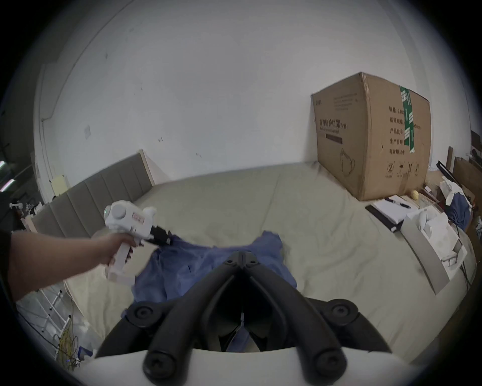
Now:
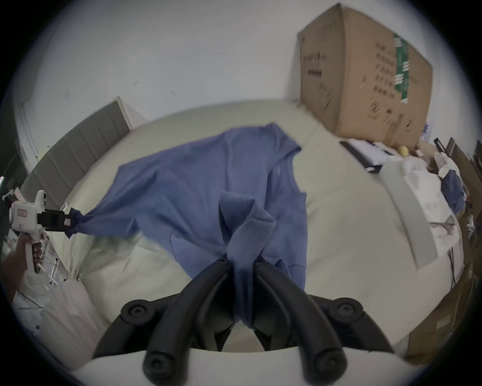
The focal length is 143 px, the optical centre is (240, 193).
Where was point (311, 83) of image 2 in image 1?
[330, 147]
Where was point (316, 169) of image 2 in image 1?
[355, 242]
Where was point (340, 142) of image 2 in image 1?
[366, 208]
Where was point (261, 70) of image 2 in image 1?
[282, 135]
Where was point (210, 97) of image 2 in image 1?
[235, 162]
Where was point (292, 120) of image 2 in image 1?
[321, 190]
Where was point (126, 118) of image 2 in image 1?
[148, 173]
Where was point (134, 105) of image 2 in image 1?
[157, 162]
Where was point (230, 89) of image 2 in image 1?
[253, 155]
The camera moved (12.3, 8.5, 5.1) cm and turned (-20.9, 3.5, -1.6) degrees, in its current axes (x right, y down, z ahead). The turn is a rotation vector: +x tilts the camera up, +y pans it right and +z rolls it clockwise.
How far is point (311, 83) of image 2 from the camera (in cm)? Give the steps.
Match in image 1: (330, 147)
Lens distortion: too large to triangulate
Estimated depth ≈ 53.7 cm
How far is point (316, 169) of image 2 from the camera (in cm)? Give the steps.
Match in image 1: (355, 242)
Lens distortion: too large to triangulate
Estimated depth ≈ 30.5 cm
